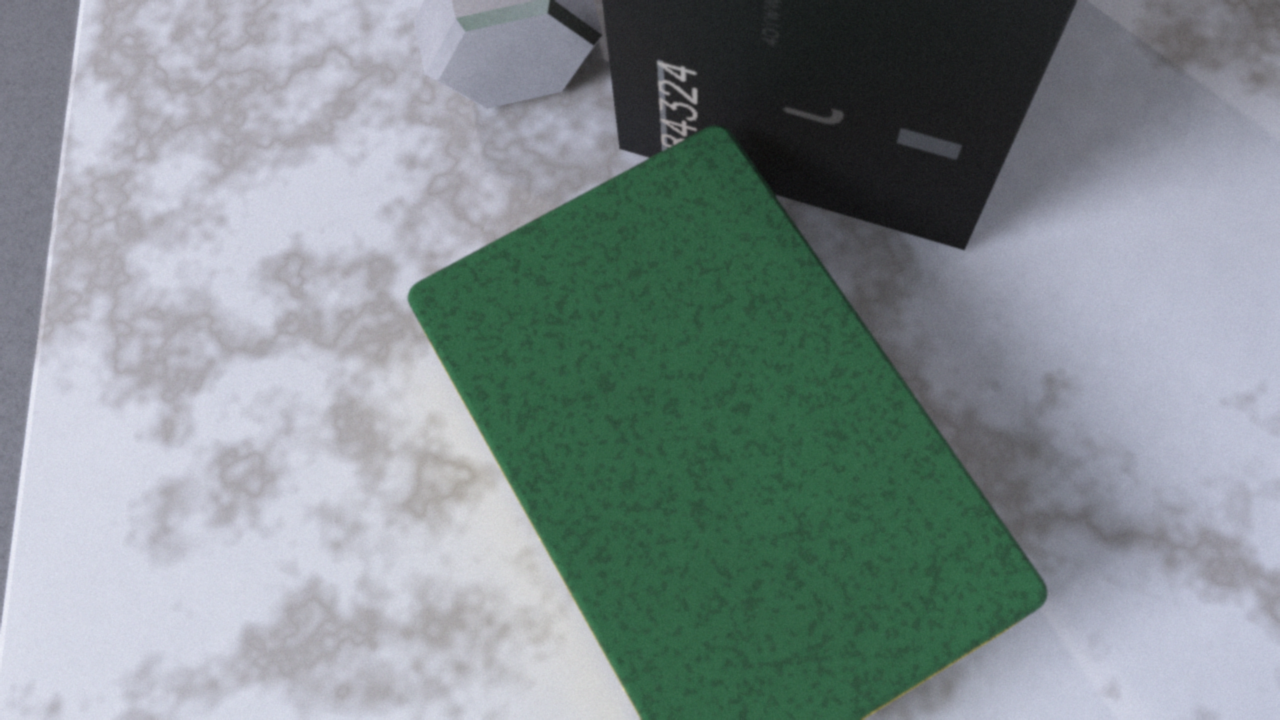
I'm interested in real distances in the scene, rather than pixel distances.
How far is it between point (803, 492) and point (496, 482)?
0.205 feet

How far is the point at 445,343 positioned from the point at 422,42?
7.0 cm

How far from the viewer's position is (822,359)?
0.218m

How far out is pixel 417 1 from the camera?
0.921ft

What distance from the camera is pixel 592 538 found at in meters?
0.209

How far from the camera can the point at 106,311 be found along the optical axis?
258mm

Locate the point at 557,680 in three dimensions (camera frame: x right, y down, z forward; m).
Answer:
(-0.015, 0.057, 0.230)

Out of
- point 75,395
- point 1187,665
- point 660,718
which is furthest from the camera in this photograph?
point 75,395

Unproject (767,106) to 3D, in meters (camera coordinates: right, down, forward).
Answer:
(0.023, -0.045, 0.231)

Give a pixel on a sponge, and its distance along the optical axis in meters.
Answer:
(721, 450), 0.213 meters

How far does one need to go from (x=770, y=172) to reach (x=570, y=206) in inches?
1.77

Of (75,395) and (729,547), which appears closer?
(729,547)

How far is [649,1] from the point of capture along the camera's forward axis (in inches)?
8.41

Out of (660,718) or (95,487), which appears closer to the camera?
(660,718)

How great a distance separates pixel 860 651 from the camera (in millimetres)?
201

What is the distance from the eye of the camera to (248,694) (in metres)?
0.231

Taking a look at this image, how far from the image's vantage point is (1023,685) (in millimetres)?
226

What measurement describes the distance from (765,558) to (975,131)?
0.079 meters
